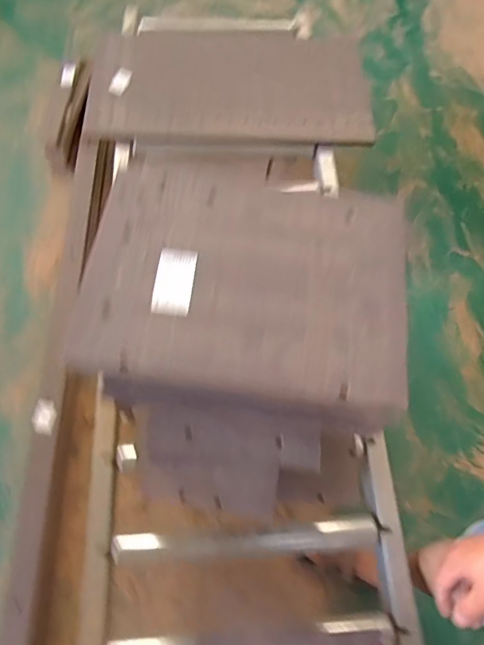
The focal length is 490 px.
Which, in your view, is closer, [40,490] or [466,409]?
[40,490]

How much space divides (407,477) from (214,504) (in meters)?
0.723

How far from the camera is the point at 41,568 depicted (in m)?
1.126

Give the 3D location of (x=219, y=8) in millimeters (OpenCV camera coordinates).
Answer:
(-95, -1320, 2060)

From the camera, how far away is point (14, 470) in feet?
3.822

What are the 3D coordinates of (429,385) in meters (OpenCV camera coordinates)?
(0.518, 0.173, 1.353)

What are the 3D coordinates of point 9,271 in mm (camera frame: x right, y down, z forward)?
(-718, -156, 1516)

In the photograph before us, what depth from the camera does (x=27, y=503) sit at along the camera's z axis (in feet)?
3.791

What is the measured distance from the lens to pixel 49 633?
1086mm

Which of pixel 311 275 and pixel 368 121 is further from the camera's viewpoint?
pixel 368 121

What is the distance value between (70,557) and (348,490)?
2.434ft

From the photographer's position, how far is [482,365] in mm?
1407

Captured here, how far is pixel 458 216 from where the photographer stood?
63.83 inches

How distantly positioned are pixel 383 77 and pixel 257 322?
5.620 feet

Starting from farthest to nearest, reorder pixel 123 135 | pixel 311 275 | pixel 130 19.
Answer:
pixel 130 19 → pixel 123 135 → pixel 311 275

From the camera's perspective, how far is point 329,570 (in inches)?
43.77

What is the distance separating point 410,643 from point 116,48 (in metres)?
1.687

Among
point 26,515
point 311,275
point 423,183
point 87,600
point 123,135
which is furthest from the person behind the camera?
point 423,183

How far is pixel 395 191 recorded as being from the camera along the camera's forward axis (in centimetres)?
166.3

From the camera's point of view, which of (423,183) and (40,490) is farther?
(423,183)

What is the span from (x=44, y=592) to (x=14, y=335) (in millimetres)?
666

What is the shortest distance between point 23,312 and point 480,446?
1.322 metres

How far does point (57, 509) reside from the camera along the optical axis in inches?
46.32
